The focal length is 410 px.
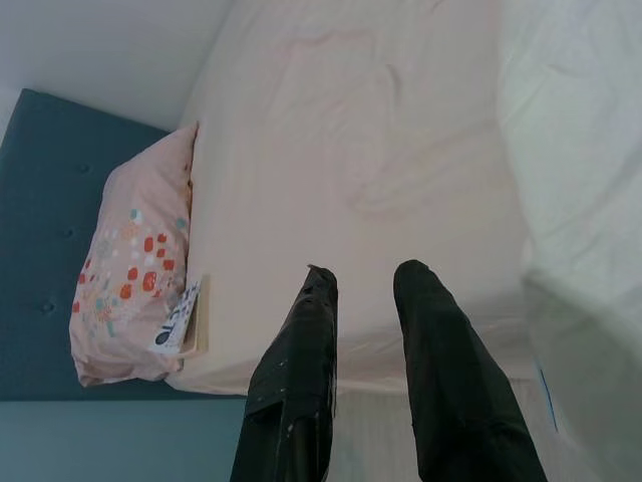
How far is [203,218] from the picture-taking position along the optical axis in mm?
879

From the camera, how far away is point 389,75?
37.2 cm

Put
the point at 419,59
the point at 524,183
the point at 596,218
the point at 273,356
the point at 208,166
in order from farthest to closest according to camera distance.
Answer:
the point at 208,166
the point at 419,59
the point at 524,183
the point at 596,218
the point at 273,356

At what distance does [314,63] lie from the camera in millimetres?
534

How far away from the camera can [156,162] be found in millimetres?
1062

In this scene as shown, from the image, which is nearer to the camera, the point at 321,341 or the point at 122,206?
the point at 321,341

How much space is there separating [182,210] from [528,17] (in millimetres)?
921

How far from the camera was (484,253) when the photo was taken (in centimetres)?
24.7

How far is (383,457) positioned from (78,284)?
88.1cm

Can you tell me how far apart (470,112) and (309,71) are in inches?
12.78

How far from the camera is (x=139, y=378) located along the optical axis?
1109 millimetres

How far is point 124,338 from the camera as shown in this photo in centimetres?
92.3

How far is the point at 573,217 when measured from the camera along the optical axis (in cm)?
19.2

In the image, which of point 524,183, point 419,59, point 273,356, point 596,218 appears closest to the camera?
point 273,356

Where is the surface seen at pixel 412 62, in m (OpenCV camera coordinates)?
(0.074, -0.151, 0.346)

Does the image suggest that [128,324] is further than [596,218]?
Yes

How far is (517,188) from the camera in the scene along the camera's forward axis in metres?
0.229

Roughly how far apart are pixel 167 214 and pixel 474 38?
2.889ft

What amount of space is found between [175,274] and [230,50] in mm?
534

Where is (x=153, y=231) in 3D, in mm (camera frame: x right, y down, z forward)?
(-415, -24, 990)

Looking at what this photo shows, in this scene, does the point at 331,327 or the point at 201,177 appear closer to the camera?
the point at 331,327

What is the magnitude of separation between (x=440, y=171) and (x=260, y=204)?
0.367 meters

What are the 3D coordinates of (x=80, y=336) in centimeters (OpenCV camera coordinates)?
(-61.1, 23.8, 101.7)
